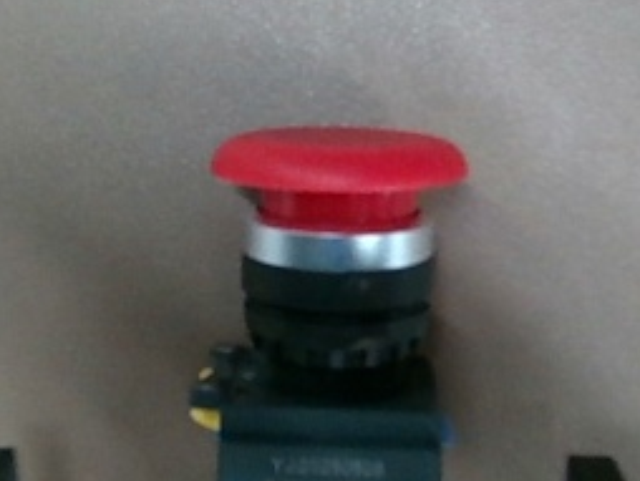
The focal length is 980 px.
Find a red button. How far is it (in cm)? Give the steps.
Pixel: (318, 177)
Endpoints: (222, 180), (462, 180)
Size in pixels = 462 - 222 = 240 px
Physical size ≈ 3.4 cm
Distance from the camera = focal length · physical size / size in pixels = 980 · 3.4 / 240 = 13.9 cm
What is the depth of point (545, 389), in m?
0.168
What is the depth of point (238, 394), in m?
0.143
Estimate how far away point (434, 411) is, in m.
0.141
